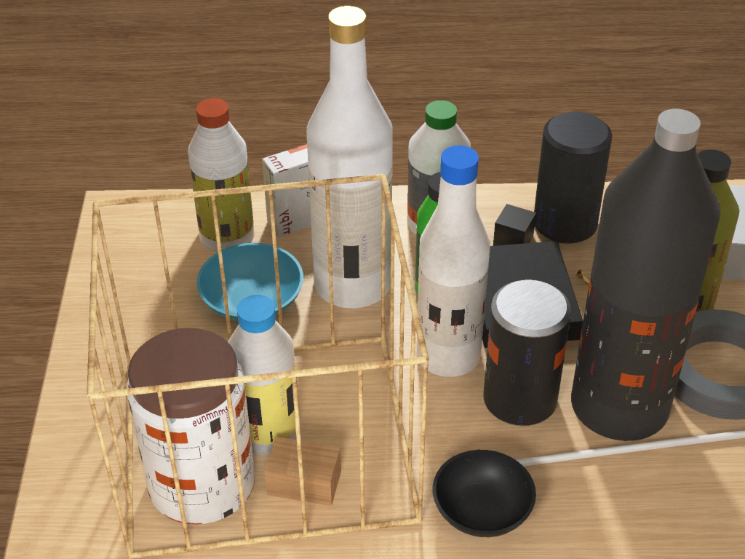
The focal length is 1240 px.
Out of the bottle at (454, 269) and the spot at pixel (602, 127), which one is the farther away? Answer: The spot at pixel (602, 127)
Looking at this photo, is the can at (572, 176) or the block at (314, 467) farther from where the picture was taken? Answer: The can
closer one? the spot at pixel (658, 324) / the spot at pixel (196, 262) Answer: The spot at pixel (658, 324)
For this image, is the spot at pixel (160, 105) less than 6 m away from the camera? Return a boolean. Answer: True
